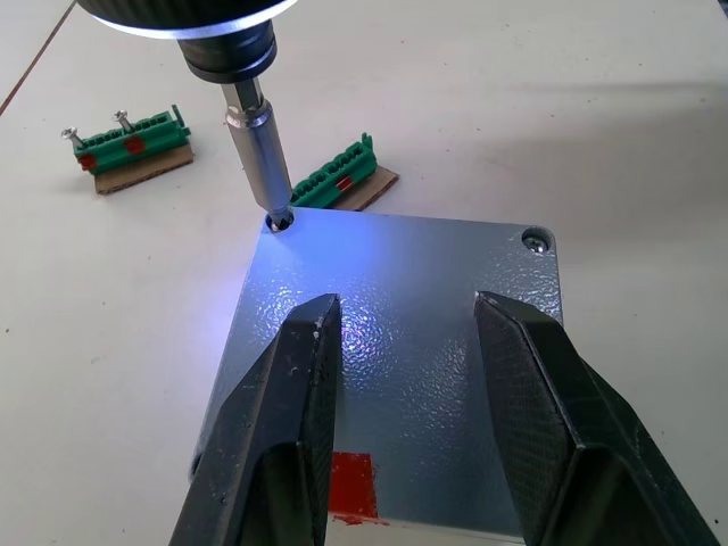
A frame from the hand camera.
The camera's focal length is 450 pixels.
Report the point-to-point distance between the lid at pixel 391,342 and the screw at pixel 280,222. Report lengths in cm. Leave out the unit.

4.4

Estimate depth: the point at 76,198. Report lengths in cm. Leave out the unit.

18.8

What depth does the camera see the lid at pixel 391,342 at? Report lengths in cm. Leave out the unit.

10.3

